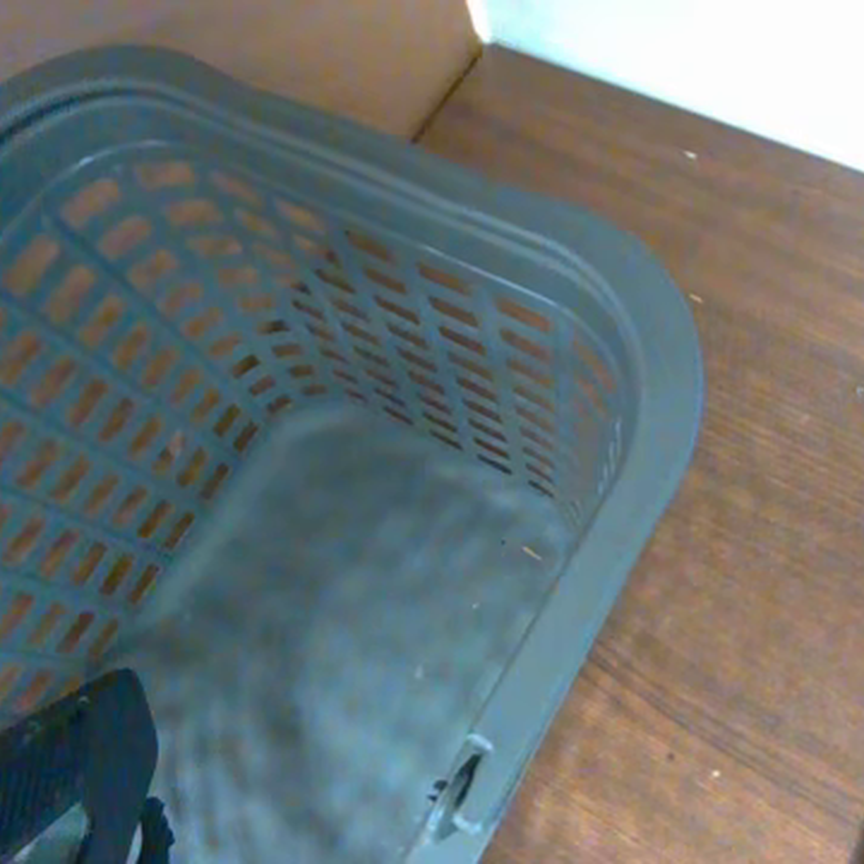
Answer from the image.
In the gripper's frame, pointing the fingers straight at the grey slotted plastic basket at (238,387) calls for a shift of 0.186 m left and 0.112 m down.
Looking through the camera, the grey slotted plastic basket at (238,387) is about 0.477 m away.
